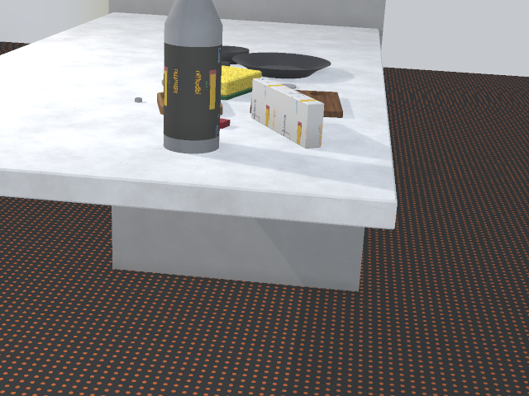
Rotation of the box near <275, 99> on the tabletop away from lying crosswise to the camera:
65°
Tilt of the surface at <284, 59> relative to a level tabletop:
26°
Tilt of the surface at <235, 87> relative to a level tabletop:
88°
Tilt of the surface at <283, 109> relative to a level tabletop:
90°
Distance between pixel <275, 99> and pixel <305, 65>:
0.429 m
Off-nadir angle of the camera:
71°
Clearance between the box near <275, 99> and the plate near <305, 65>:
0.237 m
